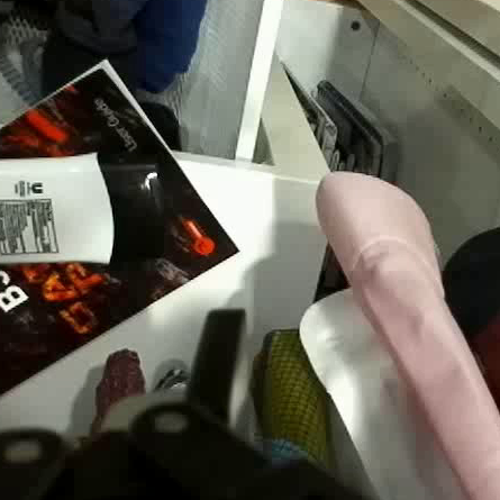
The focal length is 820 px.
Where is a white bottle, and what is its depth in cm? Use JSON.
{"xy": [61, 208], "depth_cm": 46.7}
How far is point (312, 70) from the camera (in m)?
1.397
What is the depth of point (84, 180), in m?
0.465
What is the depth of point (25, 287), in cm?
51.5
